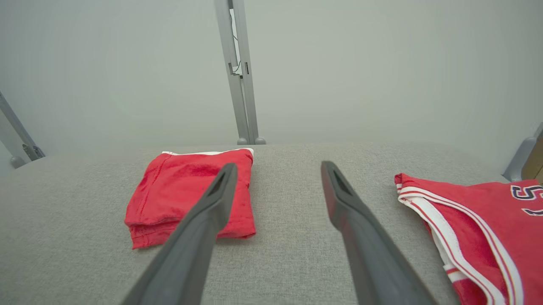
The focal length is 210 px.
From the viewpoint of this photo, pixel (x=188, y=92) is 28.3 inches away.
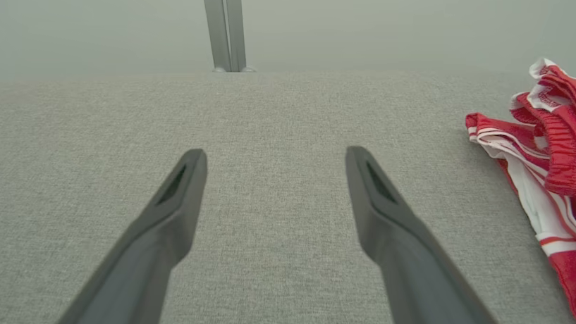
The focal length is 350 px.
From the viewpoint of this photo, pixel (x=529, y=134) is 12.2 inches away.
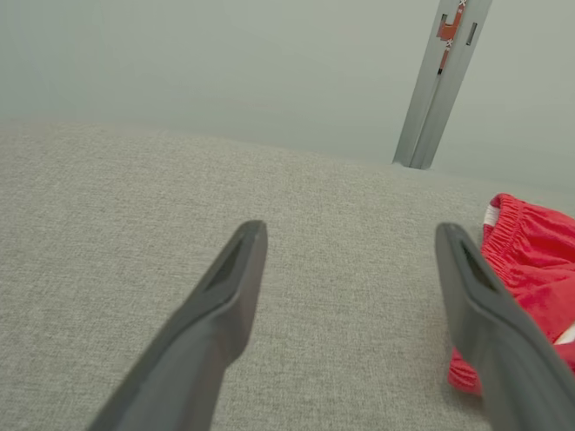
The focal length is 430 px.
From the viewpoint of this photo, pixel (x=216, y=95) is 28.8 inches away.
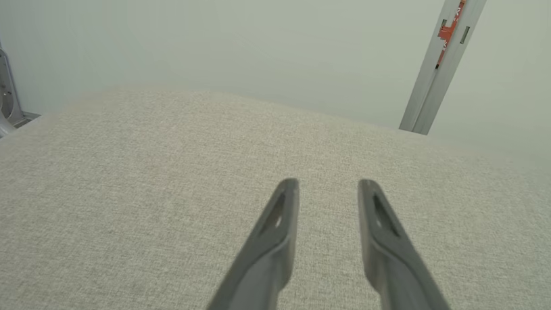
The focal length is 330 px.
From the viewpoint of this photo, pixel (x=469, y=220) is 11.4 inches away.
